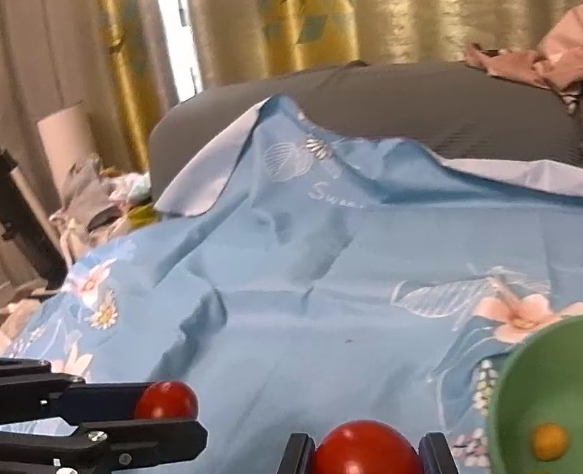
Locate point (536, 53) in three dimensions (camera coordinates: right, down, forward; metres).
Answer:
(0.394, -0.343, 0.619)

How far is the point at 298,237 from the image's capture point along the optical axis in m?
0.52

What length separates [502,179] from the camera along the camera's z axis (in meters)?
0.57

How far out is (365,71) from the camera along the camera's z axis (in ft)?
2.34

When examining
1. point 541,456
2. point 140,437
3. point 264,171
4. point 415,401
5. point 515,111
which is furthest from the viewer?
point 264,171

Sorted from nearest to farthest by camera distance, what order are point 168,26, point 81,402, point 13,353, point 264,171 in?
point 81,402, point 13,353, point 264,171, point 168,26

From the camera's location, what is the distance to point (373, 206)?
0.65 metres

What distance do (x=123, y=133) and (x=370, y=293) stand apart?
1.21 meters

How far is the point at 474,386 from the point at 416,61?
0.93 m

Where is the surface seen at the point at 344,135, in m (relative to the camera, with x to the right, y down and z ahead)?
(0.076, -0.159, 0.657)

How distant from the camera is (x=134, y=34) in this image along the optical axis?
1128mm

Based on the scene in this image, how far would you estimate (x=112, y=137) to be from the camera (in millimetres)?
1345

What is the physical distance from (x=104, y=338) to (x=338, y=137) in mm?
407

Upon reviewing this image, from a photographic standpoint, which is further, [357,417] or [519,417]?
[357,417]

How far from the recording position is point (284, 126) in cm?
69.8

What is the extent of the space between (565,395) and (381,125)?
1.616 ft

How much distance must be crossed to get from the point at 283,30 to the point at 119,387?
1.07 metres

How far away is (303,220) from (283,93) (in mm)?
221

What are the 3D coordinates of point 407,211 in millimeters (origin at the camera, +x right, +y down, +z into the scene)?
(166, -40, 619)

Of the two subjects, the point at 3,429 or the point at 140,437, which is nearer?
the point at 140,437

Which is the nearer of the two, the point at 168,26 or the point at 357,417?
the point at 357,417

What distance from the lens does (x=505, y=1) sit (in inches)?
33.41

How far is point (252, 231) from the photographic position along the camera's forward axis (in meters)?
0.63
